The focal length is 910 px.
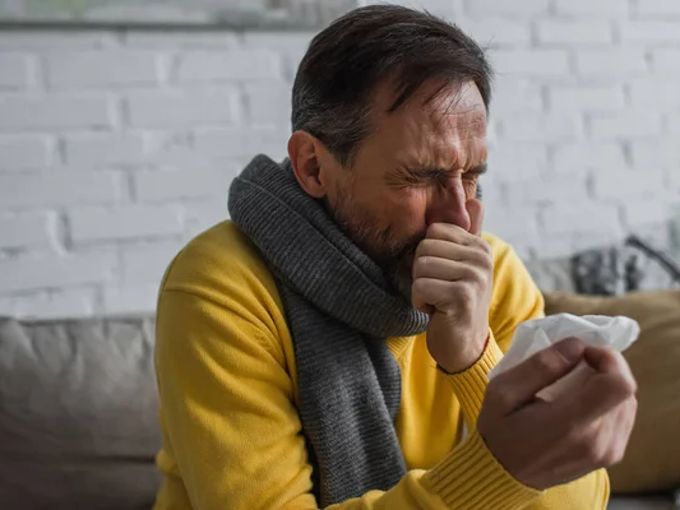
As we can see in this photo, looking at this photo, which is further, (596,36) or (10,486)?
(596,36)

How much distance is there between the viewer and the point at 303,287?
112cm

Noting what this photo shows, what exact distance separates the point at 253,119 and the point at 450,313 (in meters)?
0.99

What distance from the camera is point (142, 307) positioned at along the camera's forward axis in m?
1.84

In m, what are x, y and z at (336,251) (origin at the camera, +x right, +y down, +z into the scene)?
(0.00, 0.00, 1.12)

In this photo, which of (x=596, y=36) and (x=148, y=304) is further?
(x=596, y=36)

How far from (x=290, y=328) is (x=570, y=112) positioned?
1.34m

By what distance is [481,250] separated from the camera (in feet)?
3.38

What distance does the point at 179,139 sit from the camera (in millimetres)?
1835

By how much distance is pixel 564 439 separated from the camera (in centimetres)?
79

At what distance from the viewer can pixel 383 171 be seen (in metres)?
1.08

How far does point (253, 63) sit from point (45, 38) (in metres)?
0.41

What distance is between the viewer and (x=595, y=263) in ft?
6.29

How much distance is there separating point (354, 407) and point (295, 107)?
39 centimetres

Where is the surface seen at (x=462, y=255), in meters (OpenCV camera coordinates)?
(0.14, 0.00, 1.02)

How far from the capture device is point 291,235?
1.12 m

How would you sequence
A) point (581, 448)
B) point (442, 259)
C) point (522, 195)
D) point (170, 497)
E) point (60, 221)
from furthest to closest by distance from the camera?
point (522, 195) > point (60, 221) > point (170, 497) > point (442, 259) > point (581, 448)

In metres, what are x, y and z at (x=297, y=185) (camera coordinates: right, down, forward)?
(-0.05, -0.09, 1.18)

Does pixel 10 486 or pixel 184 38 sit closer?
pixel 10 486

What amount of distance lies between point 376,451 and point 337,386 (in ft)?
0.35

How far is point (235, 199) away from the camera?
120cm

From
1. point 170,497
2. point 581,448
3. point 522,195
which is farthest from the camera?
point 522,195

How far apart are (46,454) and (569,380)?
3.12 ft
